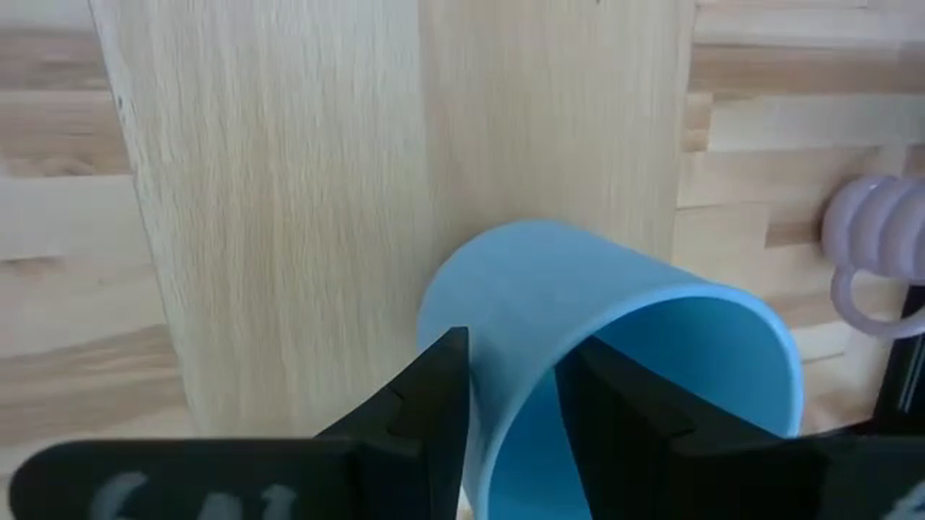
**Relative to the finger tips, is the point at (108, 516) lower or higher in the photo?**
Lower

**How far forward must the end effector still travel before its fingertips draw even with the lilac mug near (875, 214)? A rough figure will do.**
26 centimeters

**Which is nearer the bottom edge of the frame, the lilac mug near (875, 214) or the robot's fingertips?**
The robot's fingertips

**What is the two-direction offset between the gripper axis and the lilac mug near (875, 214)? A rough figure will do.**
Right 31 centimeters, then down 3 centimeters

